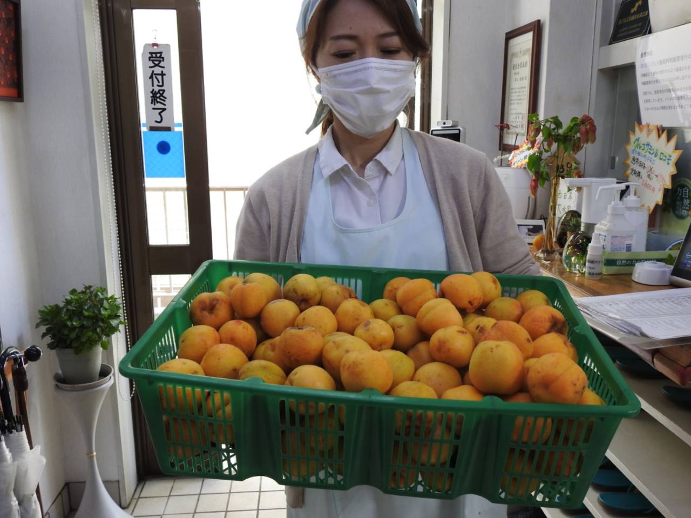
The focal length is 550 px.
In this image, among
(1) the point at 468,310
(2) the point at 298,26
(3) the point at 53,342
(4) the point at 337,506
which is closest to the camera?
(1) the point at 468,310

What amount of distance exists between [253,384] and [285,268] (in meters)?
0.45

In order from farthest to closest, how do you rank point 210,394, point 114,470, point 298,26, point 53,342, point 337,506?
point 114,470, point 53,342, point 298,26, point 337,506, point 210,394

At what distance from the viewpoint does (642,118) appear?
209 centimetres

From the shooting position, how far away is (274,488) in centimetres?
276

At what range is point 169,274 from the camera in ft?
8.96

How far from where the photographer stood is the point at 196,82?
252 centimetres

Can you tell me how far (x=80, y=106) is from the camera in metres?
2.32

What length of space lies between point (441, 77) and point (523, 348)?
2.31 m

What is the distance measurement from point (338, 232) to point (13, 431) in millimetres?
1214

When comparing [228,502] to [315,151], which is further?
[228,502]

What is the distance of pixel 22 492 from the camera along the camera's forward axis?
1.64 metres

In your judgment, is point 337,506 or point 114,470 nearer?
point 337,506

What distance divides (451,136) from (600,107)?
2.09ft

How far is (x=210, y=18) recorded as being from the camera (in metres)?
2.86

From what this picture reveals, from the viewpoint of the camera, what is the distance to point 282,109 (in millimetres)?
5445

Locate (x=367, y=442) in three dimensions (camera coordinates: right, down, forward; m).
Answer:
(0.03, 0.23, 0.71)

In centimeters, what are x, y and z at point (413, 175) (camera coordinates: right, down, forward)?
(16, -19, 129)

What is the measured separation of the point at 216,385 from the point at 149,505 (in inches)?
93.2

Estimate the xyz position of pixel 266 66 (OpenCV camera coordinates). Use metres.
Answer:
(-0.72, -1.77, 5.07)

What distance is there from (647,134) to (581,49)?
54 cm

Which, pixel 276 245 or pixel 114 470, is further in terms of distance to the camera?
pixel 114 470

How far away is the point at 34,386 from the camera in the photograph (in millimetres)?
2291
